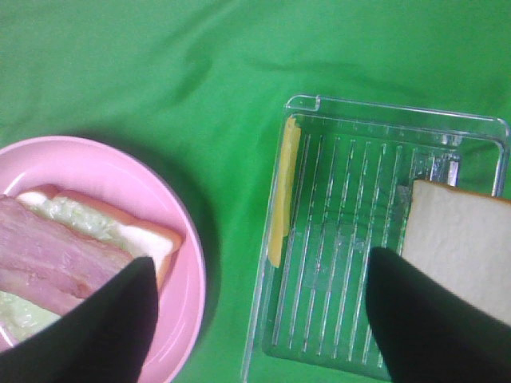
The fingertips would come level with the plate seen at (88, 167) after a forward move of nineteen centimetres.
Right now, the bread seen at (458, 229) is sixteen centimetres from the gripper tips.
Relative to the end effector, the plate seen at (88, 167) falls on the left.
